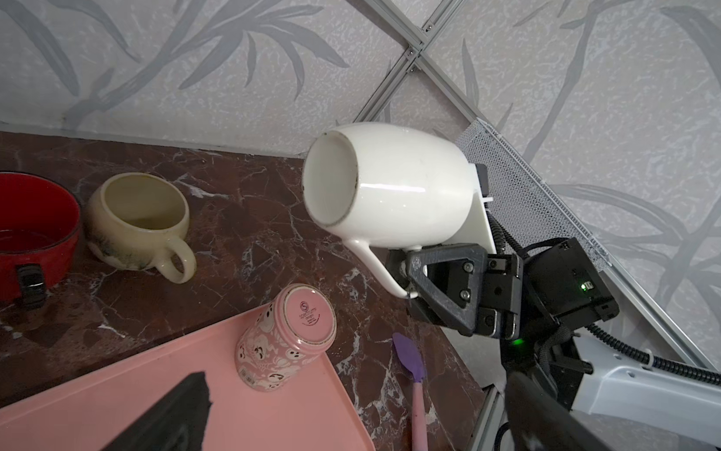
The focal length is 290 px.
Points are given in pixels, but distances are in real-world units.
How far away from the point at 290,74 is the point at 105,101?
0.320m

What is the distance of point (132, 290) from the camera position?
14.11 inches

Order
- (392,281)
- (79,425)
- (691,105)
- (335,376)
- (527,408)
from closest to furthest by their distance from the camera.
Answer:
(527,408), (392,281), (79,425), (335,376), (691,105)

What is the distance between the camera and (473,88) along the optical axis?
2.299ft

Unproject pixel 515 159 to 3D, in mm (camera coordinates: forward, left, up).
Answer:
(628, -332, 132)

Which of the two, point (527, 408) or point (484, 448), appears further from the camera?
point (484, 448)

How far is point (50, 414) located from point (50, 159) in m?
0.302

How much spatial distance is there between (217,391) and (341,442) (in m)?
0.183

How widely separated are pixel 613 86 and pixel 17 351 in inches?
36.45

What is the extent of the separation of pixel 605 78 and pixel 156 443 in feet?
2.583

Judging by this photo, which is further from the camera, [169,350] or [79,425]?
[169,350]

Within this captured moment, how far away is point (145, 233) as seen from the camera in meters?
0.321

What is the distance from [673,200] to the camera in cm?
53.1

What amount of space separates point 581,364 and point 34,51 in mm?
706

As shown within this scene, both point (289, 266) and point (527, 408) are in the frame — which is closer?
point (527, 408)

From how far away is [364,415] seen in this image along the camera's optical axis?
0.462 m

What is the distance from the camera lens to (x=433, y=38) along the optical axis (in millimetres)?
734

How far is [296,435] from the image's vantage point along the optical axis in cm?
37.8

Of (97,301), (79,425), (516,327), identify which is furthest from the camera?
(97,301)

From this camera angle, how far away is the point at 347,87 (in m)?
0.746

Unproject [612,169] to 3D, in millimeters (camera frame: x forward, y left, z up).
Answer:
(574, -493, 103)

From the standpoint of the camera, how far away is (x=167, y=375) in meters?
0.328

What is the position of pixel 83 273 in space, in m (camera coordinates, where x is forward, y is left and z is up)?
(0.337, 0.320, -0.051)
